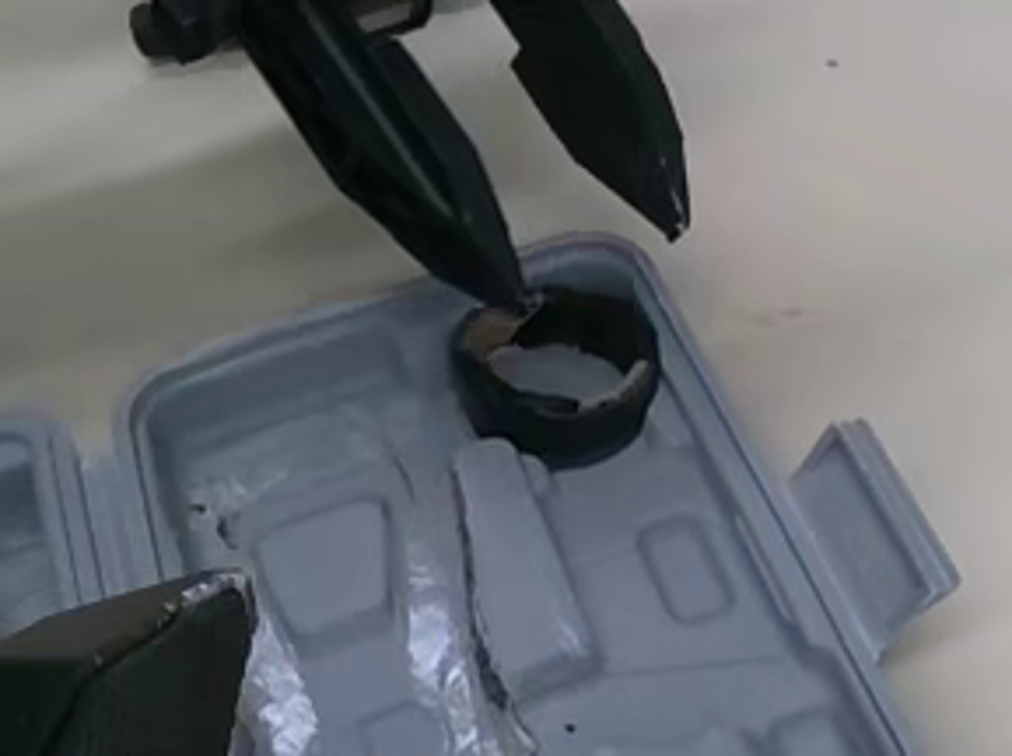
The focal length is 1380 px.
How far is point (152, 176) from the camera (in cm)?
35.8
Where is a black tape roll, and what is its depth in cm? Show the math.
Location: (565, 432)
Edge pixels: (456, 376), (660, 376)
Size in pixels = 660 - 456 = 204 px
Real size ~ 4.2 cm
Distance = focal length * real size / size in pixels = 1380 * 4.2 / 204 = 28.4 cm
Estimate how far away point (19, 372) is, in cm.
32.1
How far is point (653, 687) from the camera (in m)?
0.258
